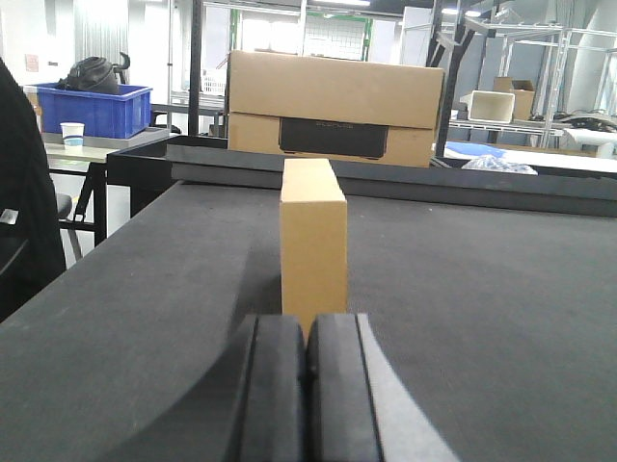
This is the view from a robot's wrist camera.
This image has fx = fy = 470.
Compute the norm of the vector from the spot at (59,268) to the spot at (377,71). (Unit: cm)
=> 84.5 centimetres
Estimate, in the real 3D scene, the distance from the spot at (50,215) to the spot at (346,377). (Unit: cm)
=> 112.0 centimetres
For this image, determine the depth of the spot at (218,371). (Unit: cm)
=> 9.4 centimetres
